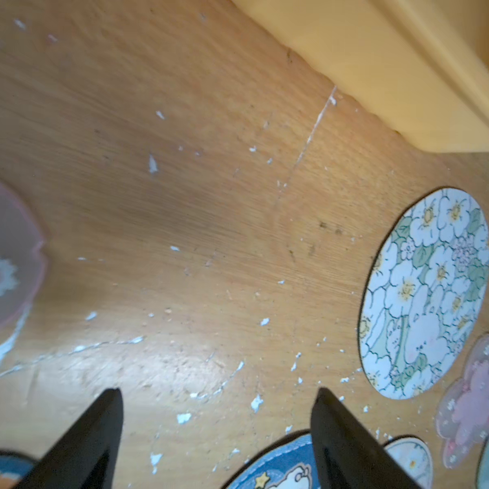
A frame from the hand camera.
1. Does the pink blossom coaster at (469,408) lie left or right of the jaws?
right
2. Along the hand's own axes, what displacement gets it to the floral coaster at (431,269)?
0.195 m right, then 0.036 m down, then 0.138 m forward
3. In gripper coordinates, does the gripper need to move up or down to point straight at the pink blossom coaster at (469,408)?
down
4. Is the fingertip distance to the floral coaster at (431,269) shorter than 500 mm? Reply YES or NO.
YES
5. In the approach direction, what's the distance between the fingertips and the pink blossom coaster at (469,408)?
0.140 m
